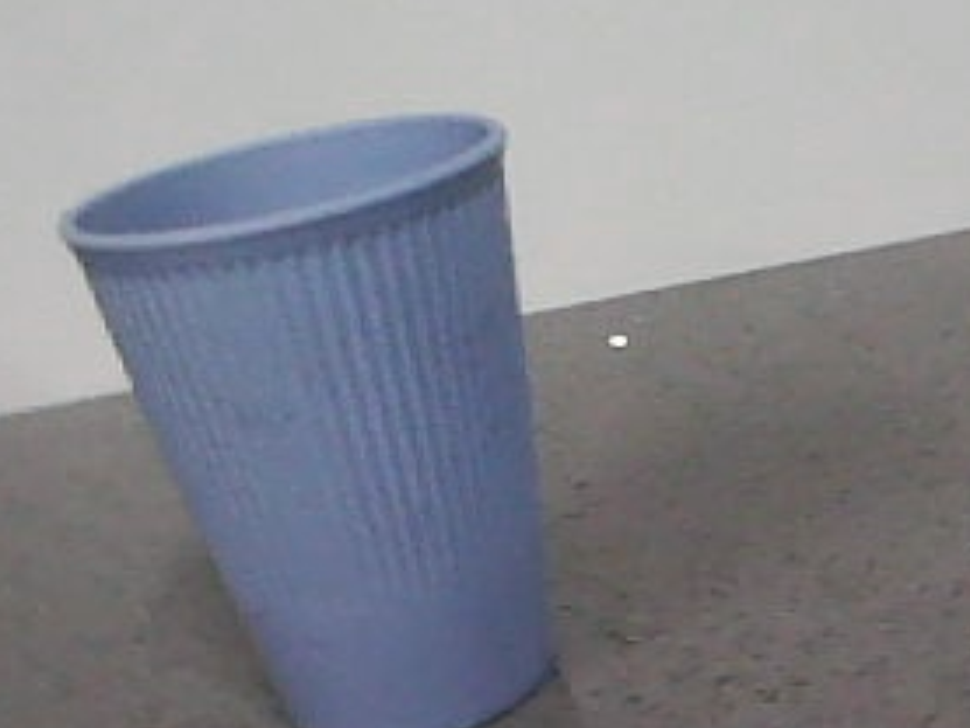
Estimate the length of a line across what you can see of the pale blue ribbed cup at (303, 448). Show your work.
Physical size ≈ 6.7 cm
Endpoints: (176, 474), (530, 404)
Size in pixels = √((530 - 176)² + (474 - 404)²) = 361 px
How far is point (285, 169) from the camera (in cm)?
35.7
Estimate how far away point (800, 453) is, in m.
0.433
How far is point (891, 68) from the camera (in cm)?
55.7
